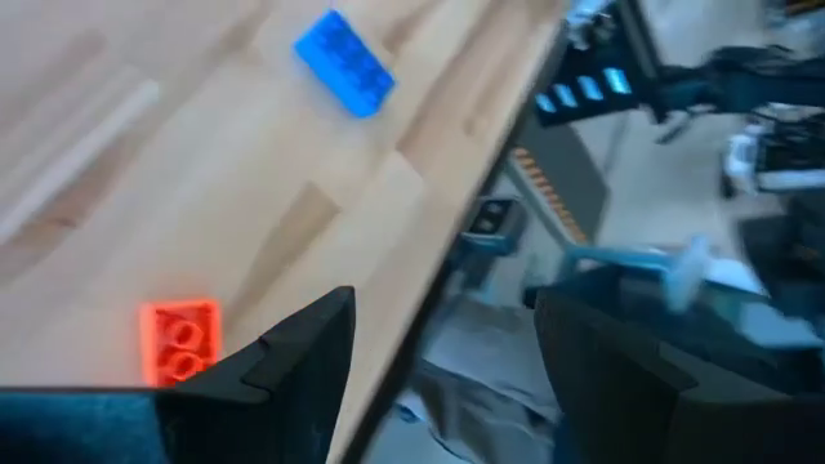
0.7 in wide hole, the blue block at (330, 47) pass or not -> no
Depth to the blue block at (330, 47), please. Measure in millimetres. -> I'd say 276 mm.
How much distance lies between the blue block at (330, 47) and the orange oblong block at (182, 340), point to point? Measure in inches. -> I'd say 7.9 in.
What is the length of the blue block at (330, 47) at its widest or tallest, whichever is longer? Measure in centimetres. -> Looks like 6.6 cm.
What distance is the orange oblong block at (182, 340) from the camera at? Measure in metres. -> Its depth is about 0.217 m.
